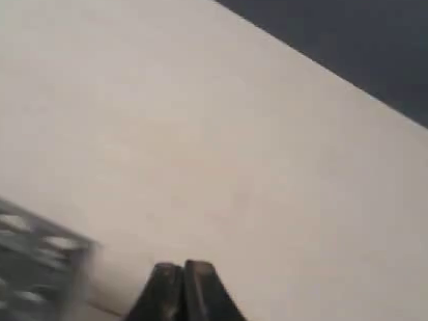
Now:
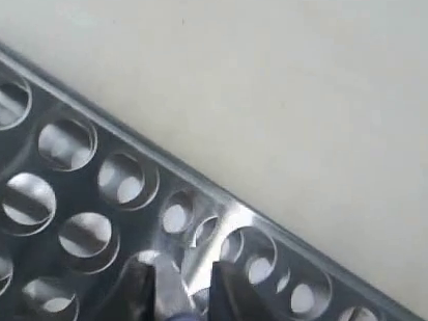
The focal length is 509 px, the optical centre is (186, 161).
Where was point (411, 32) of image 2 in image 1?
[83, 66]
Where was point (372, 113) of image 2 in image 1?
[58, 122]
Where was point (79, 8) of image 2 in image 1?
out of view
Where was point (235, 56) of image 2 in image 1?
out of view
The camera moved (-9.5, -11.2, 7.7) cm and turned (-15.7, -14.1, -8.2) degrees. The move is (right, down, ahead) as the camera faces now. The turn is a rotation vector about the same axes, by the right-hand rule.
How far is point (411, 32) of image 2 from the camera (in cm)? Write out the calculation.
Same point in image 1: (83, 66)
Lens distortion: small
Corrected for the turn = (83, 66) rotated by (15.7, 14.1, 8.2) degrees = (233, -94)
Parallax in x = 233 - 411 = -178 px
Pixels from centre = 233 - 186 = 47 px
Depth = (focal length * move right - pixels from centre * move ahead) / parallax = (509 * (-9.5) - 47 * 7.7) / (-178) = (-4835.5 - 361.9) / (-178) = -5197.4 / (-178) = 29.2 cm
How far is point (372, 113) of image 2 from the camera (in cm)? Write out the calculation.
Same point in image 1: (58, 122)
Lens distortion: small
Corrected for the turn = (58, 122) rotated by (15.7, 14.1, 8.2) degrees = (200, -32)
Parallax in x = 200 - 372 = -172 px
Pixels from centre = 200 - 186 = 14 px
Depth = (focal length * move right - pixels from centre * move ahead) / parallax = (509 * (-9.5) - 14 * 7.7) / (-172) = (-4835.5 - 107.8) / (-172) = -4943.3 / (-172) = 28.7 cm
